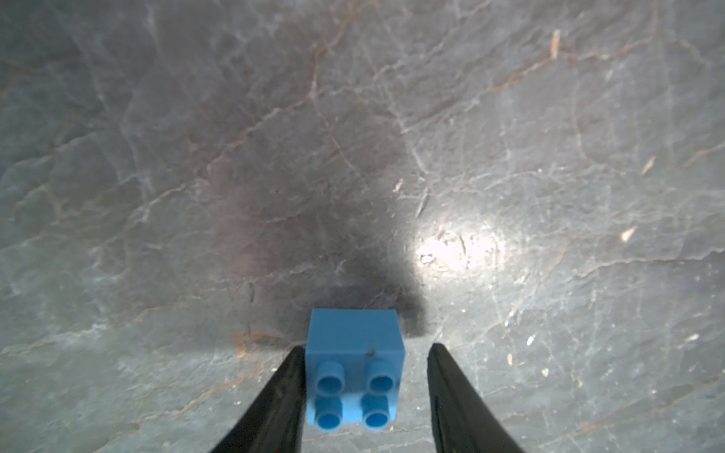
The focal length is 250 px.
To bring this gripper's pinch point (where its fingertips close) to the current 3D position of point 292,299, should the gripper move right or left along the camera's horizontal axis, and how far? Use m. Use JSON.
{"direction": "left", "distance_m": 0.027}

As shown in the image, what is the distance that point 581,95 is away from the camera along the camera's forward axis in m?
0.08

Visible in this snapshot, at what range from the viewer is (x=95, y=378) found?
3.92 inches

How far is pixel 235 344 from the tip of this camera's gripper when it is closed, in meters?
0.05

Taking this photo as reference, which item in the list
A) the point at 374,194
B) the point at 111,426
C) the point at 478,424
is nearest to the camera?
the point at 478,424

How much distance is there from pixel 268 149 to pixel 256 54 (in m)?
0.02

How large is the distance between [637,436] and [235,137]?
25.2 centimetres

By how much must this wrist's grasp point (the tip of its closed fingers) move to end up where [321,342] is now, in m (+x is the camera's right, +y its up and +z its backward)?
(-0.014, 0.013, 0.013)

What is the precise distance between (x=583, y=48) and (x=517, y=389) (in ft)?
0.44

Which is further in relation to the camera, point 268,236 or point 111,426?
point 111,426

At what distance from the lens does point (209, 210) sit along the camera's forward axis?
80mm

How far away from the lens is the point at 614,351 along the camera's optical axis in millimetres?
119

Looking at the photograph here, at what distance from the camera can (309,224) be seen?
0.08 meters

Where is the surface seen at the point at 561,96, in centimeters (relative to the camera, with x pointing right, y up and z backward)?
(5.9, 3.5, -7.6)

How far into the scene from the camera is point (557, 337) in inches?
4.43

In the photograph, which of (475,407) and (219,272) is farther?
(219,272)

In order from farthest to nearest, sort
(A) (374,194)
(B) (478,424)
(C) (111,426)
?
(C) (111,426), (A) (374,194), (B) (478,424)

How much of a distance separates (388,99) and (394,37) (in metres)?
0.01

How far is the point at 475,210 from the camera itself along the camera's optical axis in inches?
3.43

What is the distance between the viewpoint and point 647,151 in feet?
0.28

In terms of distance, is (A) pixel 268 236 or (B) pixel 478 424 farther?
(A) pixel 268 236

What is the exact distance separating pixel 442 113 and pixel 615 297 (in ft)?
0.35

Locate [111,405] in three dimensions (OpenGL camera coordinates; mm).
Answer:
(-105, -72, -105)

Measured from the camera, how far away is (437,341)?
0.11 meters

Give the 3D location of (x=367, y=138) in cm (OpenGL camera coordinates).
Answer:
(0.1, 2.3, -7.6)

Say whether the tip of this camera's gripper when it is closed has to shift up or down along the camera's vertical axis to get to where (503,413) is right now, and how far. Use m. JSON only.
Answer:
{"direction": "down", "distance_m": 0.042}

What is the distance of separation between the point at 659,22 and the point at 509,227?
6.6 cm
